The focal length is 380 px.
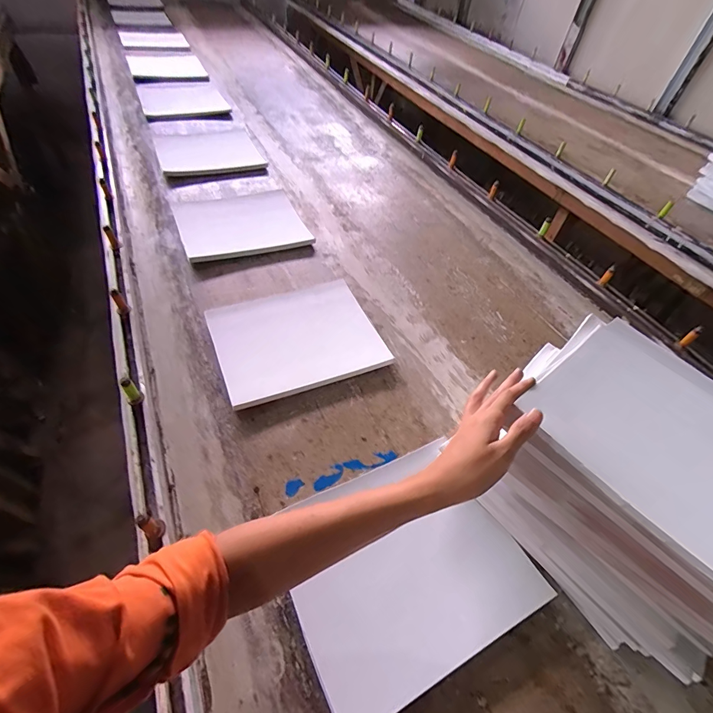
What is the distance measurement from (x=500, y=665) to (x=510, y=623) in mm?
40

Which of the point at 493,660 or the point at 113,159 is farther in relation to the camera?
the point at 113,159

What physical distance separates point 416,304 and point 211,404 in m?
0.423

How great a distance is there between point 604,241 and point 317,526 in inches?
67.90

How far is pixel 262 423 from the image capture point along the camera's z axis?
0.564m

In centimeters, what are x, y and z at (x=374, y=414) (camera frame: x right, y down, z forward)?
(2.8, 8.8, 58.9)

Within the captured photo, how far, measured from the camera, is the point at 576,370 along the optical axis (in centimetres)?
39.6

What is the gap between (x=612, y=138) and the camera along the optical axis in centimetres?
153.4

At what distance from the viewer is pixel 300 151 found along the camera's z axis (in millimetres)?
1191

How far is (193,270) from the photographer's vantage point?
76.1 cm

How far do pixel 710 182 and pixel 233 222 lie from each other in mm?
1362

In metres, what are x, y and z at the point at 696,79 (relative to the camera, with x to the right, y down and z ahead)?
(1.583, -1.291, 1.785)

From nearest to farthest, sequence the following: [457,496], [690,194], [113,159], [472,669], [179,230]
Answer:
[457,496] → [472,669] → [179,230] → [113,159] → [690,194]

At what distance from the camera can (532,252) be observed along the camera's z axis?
93.4 cm

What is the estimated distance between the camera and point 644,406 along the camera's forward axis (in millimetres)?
378

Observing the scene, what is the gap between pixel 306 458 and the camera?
0.537 meters

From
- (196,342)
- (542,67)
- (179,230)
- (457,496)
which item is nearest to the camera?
(457,496)

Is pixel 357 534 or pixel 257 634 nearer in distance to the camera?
pixel 357 534

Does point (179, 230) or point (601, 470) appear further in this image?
point (179, 230)

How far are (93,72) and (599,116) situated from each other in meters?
2.068

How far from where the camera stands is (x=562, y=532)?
1.363 ft

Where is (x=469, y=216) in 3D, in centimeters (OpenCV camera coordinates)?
(29.9, -37.1, 101.5)

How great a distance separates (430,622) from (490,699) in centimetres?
8.5
